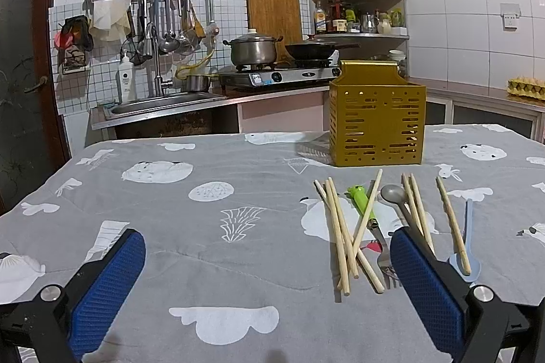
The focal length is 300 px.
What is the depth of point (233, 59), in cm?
151.6
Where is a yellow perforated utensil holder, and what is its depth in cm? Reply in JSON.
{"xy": [376, 126], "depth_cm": 43.8}
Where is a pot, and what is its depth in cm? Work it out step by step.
Position in the image: (253, 47)
Opposite edges: (230, 51), (276, 47)
Span in the image = sqrt((276 - 230)^2 + (51 - 47)^2) = 46 px
Physical span ≈ 24.2 cm
Distance from the camera = focal length * physical span / span in the image = 300 * 24.2 / 46 = 157.8 cm
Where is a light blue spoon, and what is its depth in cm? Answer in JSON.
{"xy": [468, 246], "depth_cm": 23.2}
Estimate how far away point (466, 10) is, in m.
1.500
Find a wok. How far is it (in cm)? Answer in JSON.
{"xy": [311, 48], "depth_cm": 164.9}
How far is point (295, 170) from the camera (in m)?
0.451
